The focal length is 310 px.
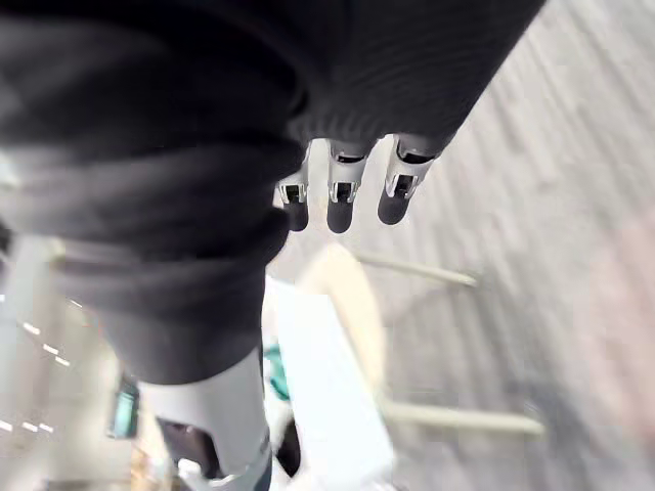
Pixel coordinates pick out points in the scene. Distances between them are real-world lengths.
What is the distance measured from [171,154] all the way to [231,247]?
2.1 centimetres

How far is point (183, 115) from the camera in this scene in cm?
4.3

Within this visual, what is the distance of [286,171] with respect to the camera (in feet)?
0.203

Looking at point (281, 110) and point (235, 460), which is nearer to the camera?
point (281, 110)

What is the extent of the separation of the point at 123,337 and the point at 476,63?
3.60 inches

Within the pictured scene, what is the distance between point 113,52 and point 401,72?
47 millimetres

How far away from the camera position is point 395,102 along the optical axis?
6.6 centimetres

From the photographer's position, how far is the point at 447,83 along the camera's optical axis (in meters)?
0.064

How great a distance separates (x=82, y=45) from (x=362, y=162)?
0.368 feet

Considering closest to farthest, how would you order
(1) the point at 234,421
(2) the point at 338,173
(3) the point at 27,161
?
(3) the point at 27,161 → (1) the point at 234,421 → (2) the point at 338,173

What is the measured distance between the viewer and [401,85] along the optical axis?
6.1 cm

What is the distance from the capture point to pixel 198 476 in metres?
0.108

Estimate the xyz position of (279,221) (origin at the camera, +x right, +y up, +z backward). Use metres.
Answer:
(-0.009, 0.008, -0.068)

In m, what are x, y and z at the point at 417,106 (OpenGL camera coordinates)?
(0.022, 0.034, -0.069)

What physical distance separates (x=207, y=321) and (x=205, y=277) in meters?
0.013

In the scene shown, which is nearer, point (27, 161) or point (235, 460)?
point (27, 161)

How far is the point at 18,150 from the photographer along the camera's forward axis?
0.041 metres

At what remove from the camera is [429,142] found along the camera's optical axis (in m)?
0.096

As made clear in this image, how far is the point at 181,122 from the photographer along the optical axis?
0.142 feet

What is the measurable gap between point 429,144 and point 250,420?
109 mm

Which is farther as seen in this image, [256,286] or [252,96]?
[256,286]

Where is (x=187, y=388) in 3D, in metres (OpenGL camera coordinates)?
(-0.034, -0.034, -0.079)

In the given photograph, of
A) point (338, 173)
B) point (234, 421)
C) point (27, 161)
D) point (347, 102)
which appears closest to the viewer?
point (27, 161)
